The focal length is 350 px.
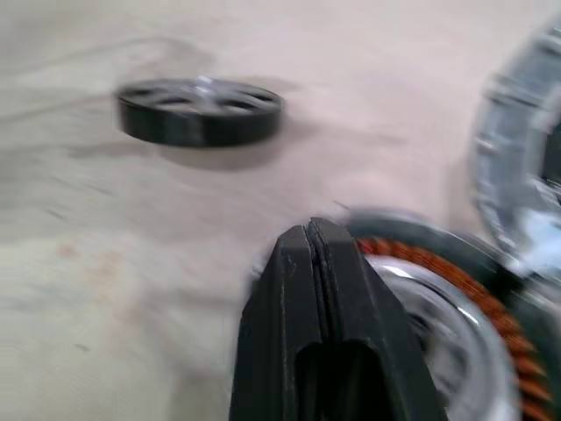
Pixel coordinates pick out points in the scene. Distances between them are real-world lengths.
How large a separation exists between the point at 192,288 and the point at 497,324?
10.2 cm

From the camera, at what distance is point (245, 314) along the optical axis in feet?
0.225

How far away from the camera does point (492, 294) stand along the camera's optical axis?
0.108 meters

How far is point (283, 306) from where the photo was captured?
61mm

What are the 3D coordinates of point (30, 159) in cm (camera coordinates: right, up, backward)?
(-13.3, 2.7, -18.4)

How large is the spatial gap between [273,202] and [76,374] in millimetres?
101

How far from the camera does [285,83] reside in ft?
0.798

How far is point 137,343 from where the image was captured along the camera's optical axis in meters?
0.117

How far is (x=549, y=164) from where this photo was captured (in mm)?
99

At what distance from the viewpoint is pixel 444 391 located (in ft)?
0.285

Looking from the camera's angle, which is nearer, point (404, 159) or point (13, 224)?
point (13, 224)

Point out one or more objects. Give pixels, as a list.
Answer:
- spoked rotor (200, 109)

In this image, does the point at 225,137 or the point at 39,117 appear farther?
the point at 39,117

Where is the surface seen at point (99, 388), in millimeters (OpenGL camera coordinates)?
(-56, -57, -107)

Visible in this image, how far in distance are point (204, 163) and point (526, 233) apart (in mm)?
141

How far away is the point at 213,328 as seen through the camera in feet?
0.396

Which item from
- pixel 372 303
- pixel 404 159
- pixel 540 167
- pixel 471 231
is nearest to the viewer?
pixel 372 303
